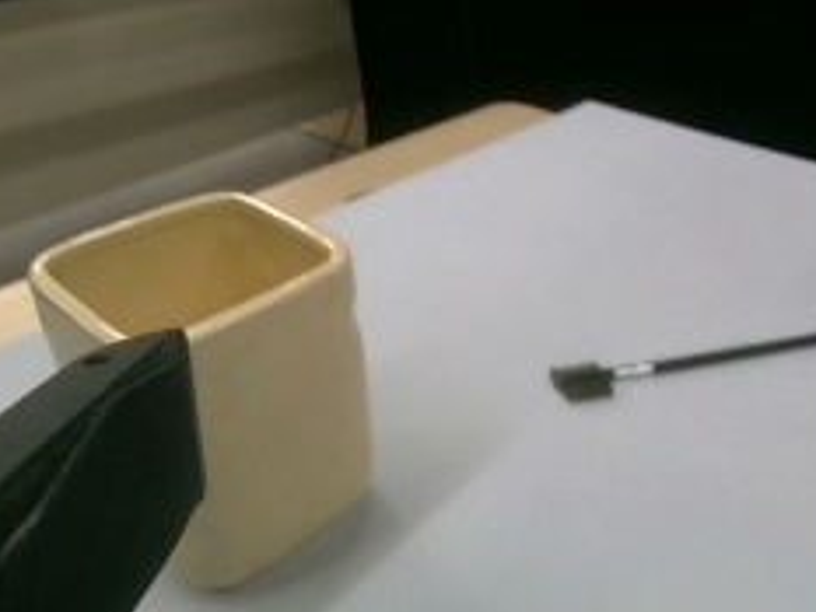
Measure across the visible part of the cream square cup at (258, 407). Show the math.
True size: about 12.8 cm
Edges: (150, 213), (324, 525)
Size in the image = sqrt((324 - 150)^2 + (525 - 213)^2) = 357 px
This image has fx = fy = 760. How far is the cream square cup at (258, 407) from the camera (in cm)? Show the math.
Distance from the camera = focal length * true size / size in the image = 760 * 12.8 / 357 = 27.2 cm
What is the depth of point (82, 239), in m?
0.250
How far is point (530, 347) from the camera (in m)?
0.387
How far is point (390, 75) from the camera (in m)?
1.490
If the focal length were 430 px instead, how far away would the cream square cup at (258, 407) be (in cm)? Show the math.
Distance from the camera = focal length * true size / size in the image = 430 * 12.8 / 357 = 15.4 cm
